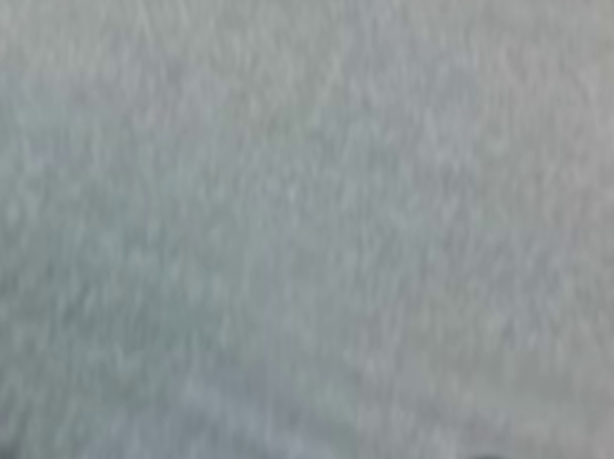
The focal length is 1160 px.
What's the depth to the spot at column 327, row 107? 45.3 cm
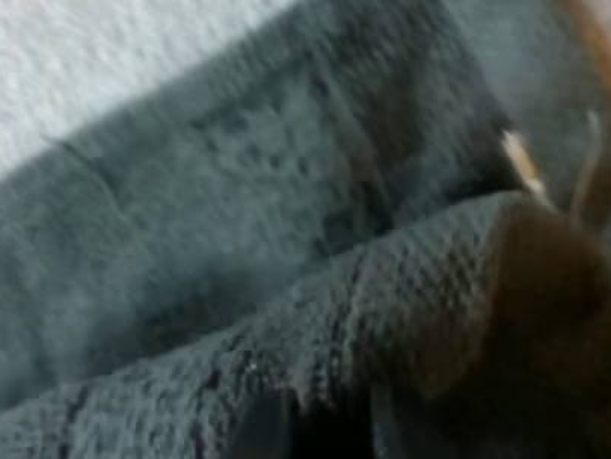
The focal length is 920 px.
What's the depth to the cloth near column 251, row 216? 14.4 cm
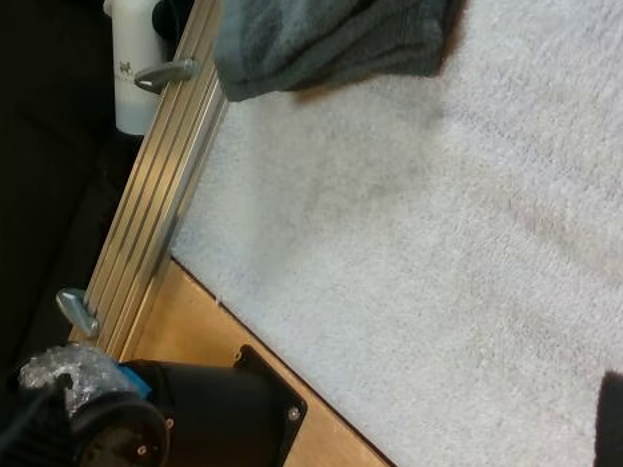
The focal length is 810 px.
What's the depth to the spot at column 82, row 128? 128.4 cm
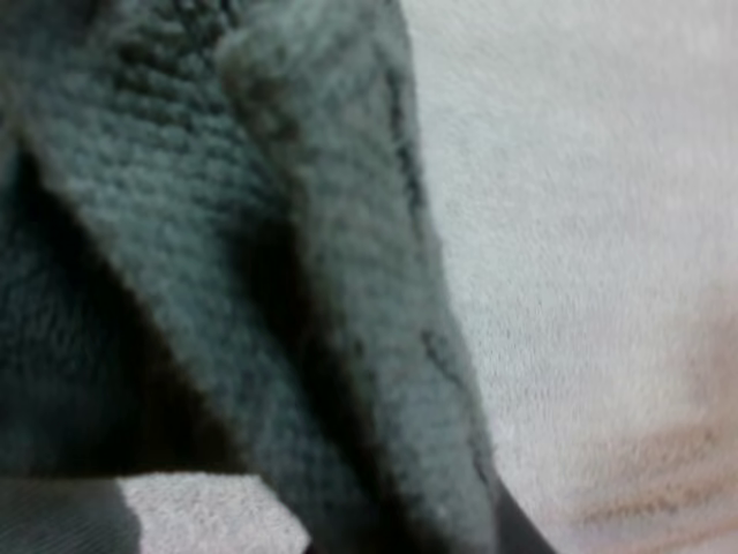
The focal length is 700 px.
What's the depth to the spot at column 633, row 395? 44.7 cm
